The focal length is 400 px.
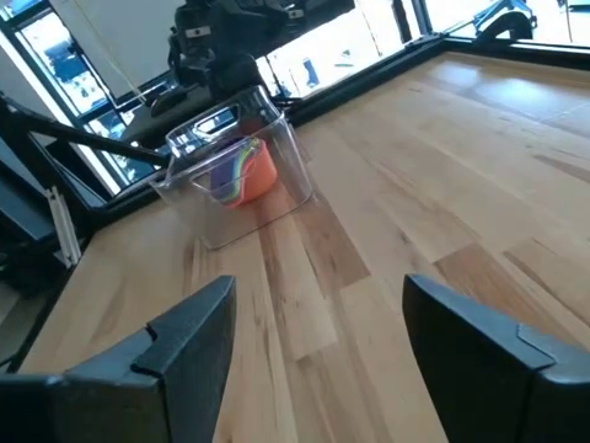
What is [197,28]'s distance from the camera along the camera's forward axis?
496 mm

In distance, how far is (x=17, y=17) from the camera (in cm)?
292.4

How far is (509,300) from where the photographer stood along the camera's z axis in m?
0.255

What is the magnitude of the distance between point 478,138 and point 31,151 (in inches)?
27.40

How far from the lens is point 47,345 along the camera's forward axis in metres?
0.468

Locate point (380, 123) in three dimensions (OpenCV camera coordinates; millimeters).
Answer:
(123, -141, 577)

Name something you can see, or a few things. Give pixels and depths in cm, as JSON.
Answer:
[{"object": "basket", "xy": [234, 172], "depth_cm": 45.9}]

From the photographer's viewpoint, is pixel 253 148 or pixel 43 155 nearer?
pixel 253 148

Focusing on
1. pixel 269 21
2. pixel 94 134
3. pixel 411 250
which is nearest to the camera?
pixel 411 250

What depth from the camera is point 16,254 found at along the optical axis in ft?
2.536

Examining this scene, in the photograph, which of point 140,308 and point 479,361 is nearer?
point 479,361

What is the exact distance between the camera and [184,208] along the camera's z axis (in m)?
0.468

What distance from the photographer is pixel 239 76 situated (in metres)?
0.646

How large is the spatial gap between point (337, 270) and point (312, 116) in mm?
445

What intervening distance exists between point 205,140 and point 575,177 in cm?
50.5

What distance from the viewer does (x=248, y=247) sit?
0.451 meters

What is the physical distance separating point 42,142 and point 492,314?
0.856 metres

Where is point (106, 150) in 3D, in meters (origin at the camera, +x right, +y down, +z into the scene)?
(-0.328, -0.123, 0.684)
